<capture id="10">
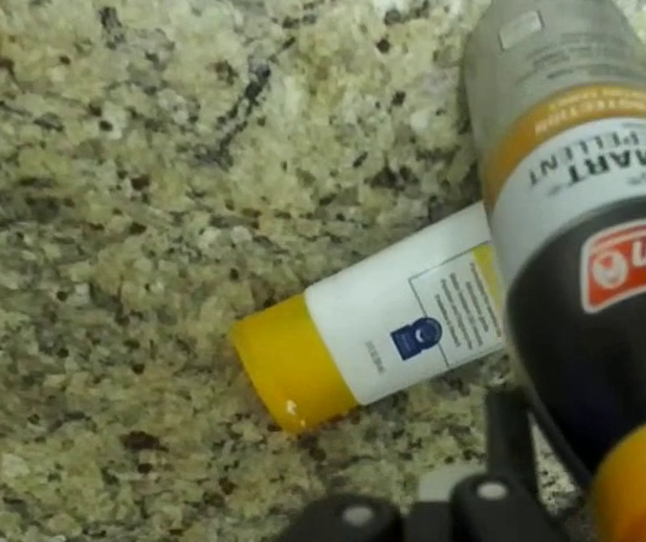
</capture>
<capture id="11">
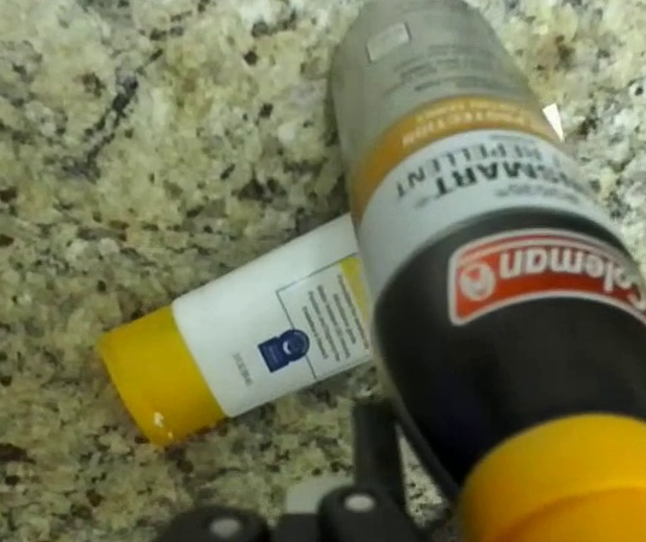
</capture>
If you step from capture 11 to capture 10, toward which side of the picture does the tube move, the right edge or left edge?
Right edge

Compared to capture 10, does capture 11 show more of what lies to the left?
No

